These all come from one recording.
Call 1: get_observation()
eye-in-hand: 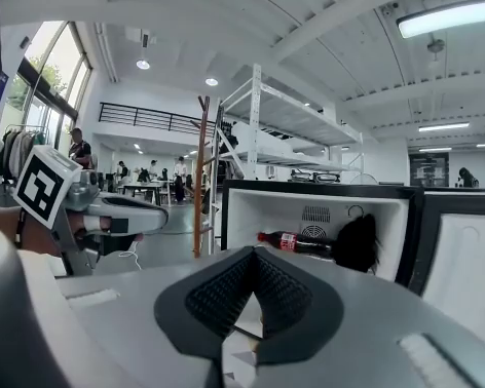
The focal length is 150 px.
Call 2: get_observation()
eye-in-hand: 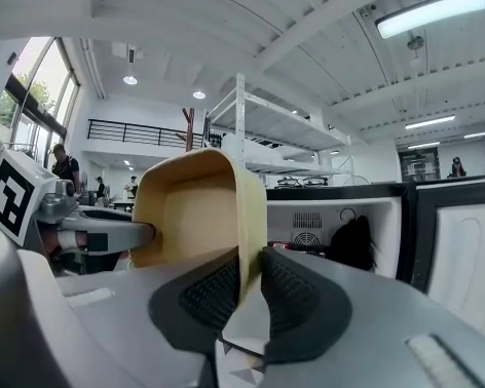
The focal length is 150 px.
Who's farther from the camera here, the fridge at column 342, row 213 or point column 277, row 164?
point column 277, row 164
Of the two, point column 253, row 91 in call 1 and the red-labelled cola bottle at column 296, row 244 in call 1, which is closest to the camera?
the red-labelled cola bottle at column 296, row 244 in call 1
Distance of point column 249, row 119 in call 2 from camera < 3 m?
yes
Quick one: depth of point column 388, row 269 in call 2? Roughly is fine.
0.2 m
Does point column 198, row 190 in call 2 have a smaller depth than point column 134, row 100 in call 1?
yes
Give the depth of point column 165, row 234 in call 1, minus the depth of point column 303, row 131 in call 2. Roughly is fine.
0.9 m
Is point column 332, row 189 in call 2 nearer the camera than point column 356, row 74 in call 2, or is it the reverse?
point column 332, row 189 in call 2
